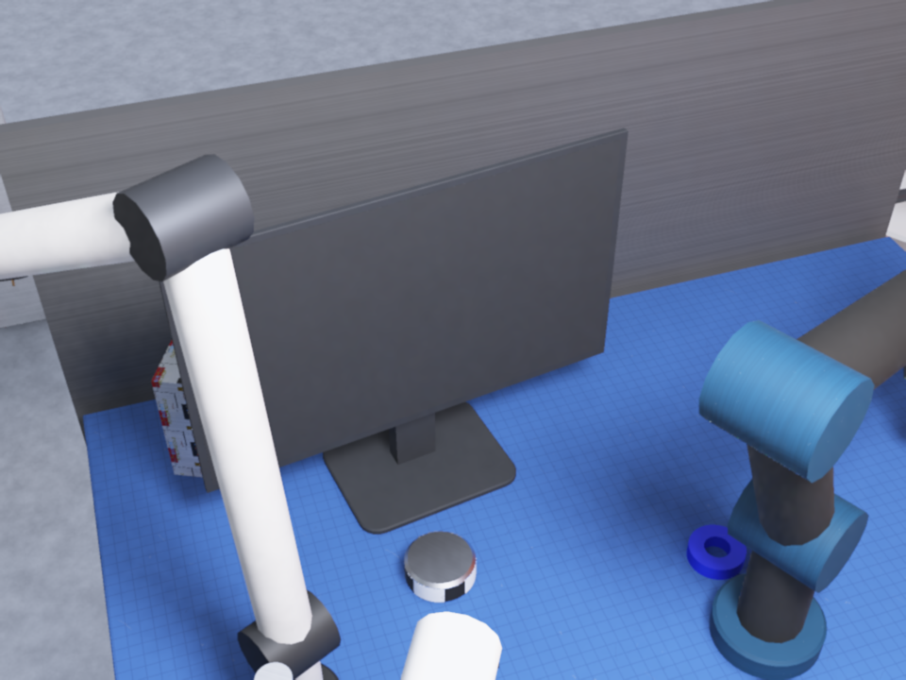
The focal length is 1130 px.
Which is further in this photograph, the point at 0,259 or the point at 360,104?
the point at 360,104

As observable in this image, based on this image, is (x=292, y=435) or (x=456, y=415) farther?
(x=456, y=415)

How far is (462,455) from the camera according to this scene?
1.492m

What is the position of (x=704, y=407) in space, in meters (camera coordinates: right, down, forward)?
(0.210, 0.056, 0.946)

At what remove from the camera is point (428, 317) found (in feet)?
4.364

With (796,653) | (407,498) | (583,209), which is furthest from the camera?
(407,498)

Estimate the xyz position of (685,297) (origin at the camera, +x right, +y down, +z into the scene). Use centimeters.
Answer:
(36.0, -6.5, 175.4)

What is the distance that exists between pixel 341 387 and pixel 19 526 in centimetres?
160.8

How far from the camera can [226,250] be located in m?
0.852

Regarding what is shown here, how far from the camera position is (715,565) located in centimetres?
134.4

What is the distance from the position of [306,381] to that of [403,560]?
257 mm

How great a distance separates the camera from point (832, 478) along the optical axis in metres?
1.046

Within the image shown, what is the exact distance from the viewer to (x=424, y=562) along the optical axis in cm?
133.0

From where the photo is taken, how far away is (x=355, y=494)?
4.734ft

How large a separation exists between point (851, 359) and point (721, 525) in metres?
0.511

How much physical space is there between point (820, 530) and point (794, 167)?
2.601ft

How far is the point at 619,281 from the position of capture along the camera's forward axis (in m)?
1.768
